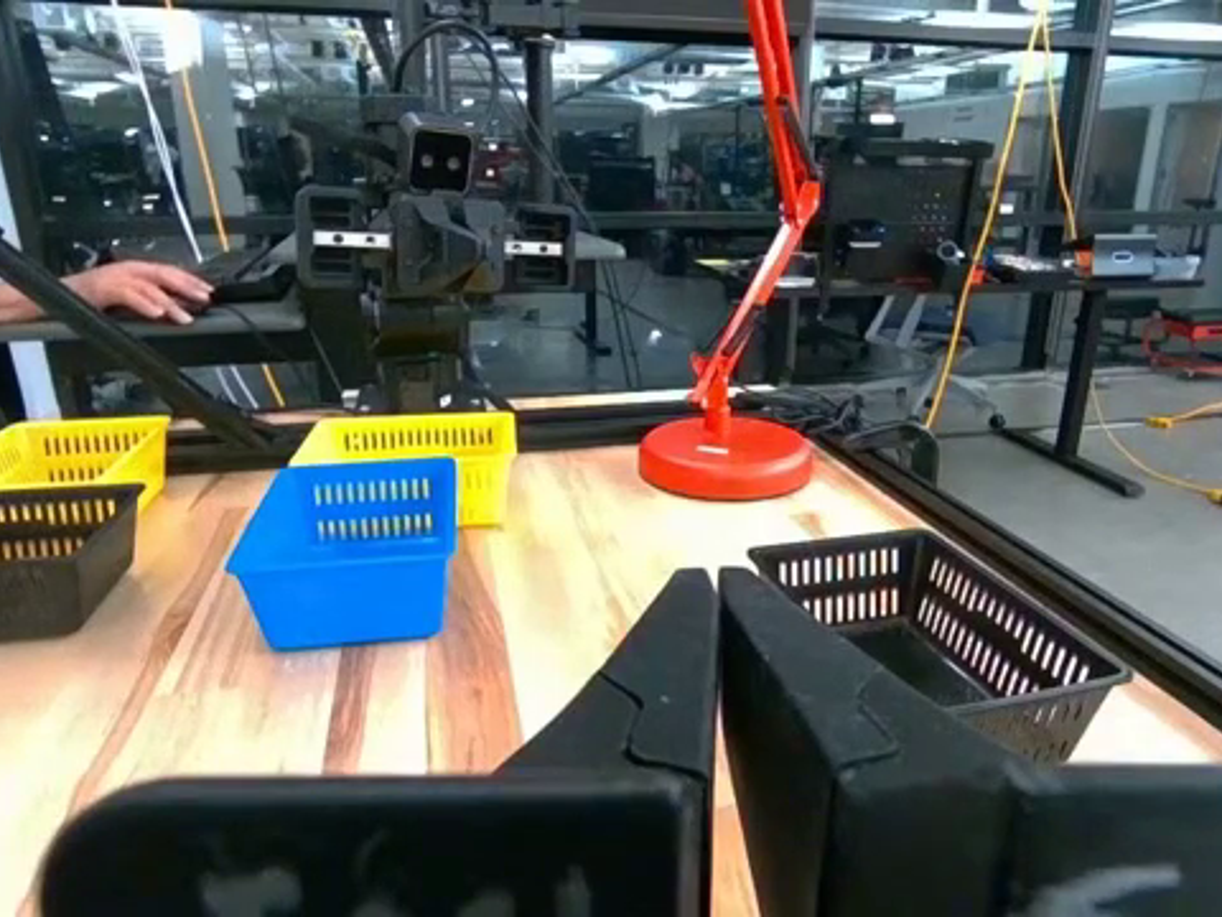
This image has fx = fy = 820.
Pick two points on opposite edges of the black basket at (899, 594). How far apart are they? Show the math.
Physical span ≈ 16.4 cm
Opposite edges: (816, 540), (1088, 719)
Span in the image = sqrt((1088 - 816)^2 + (719 - 540)^2) = 326 px
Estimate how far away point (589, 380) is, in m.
3.588
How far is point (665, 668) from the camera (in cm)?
7.4
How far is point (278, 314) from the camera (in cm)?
110.8
